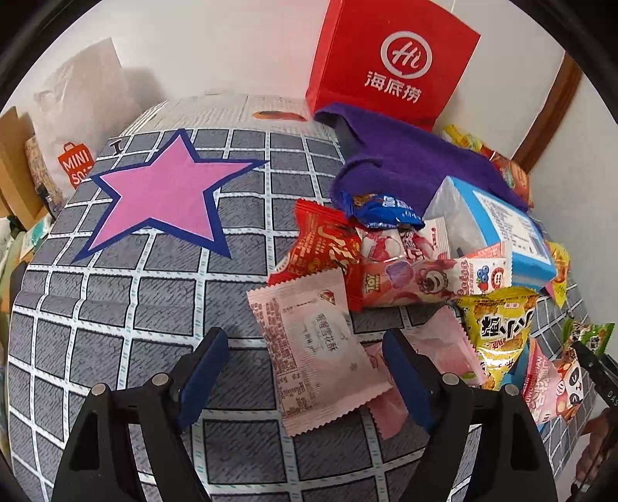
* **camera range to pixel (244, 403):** 99 millimeters
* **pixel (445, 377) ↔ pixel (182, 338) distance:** 122 millimeters
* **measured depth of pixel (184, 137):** 215 millimeters
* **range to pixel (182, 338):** 109 millimeters
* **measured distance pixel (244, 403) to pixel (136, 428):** 60 millimeters
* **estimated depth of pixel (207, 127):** 252 millimeters
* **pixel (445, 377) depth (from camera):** 68 millimeters
